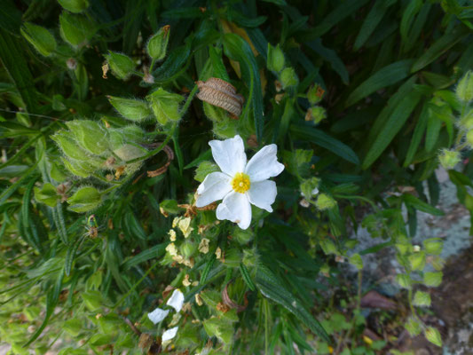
- the green leaf @ (248,76) depth (from camera) (m): 0.156
- the green flower bud @ (131,108) range from camera (m): 0.134
- range to point (266,154) (m): 0.135
- distance camera to the white flower @ (240,180) (m): 0.138
- range to the white petal @ (229,154) (m): 0.136
- camera-nearest of point (226,303) and point (239,214): point (239,214)
- d(the green leaf @ (248,76), the white petal @ (229,154)) (m): 0.038
